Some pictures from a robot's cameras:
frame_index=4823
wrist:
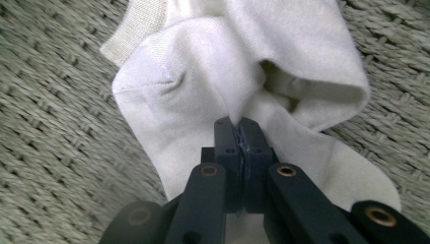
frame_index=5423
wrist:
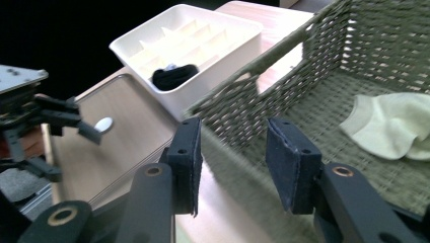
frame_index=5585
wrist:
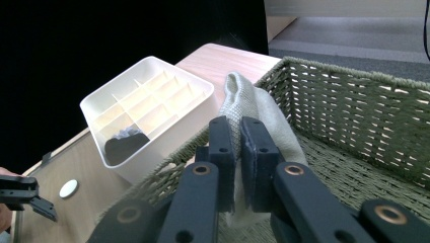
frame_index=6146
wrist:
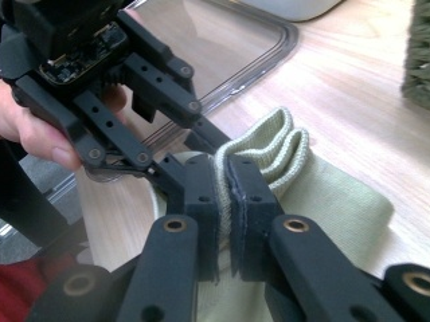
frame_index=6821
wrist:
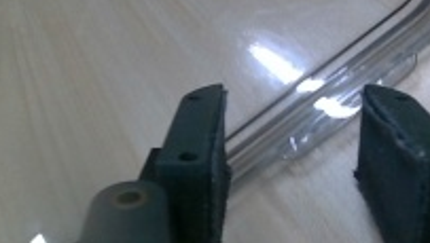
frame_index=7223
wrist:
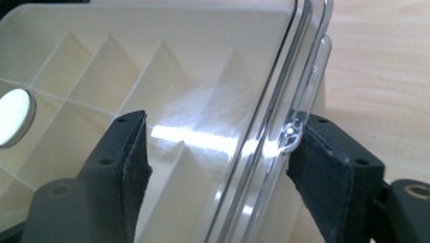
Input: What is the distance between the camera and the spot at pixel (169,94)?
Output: I'd estimate 0.223 metres.
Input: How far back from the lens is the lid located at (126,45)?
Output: Approximately 0.240 metres.
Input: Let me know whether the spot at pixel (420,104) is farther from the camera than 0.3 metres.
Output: nope
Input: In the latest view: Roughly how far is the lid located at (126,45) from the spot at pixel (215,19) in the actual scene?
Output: They're about 0.100 metres apart.
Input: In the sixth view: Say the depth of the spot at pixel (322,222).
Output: Maybe 0.084 metres.
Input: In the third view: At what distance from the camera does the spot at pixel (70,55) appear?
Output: Its depth is about 1.107 metres.
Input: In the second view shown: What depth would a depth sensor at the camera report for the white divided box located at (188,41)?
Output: I'd say 0.476 metres.
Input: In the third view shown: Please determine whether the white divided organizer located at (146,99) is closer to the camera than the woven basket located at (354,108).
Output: nope
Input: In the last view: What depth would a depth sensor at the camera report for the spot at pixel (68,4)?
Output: I'd say 0.233 metres.
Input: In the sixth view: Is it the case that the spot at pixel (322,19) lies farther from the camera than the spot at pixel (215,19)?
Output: nope
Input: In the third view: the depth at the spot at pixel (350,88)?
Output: About 0.217 metres.
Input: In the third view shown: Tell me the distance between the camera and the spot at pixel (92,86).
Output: Roughly 1.225 metres from the viewpoint.
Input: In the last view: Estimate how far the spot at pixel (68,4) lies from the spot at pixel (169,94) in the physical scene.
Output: Straight line: 0.110 metres.
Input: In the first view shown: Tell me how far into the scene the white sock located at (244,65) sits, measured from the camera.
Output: Depth: 0.086 metres.
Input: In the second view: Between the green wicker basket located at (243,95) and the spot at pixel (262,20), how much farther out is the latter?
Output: Roughly 0.288 metres farther from the camera.
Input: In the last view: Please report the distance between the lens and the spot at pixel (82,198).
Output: The depth is 0.064 metres.
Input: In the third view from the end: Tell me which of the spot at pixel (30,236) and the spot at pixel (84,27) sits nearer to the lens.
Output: The spot at pixel (84,27), it seems.
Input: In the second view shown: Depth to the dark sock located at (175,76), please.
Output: I'd say 0.310 metres.
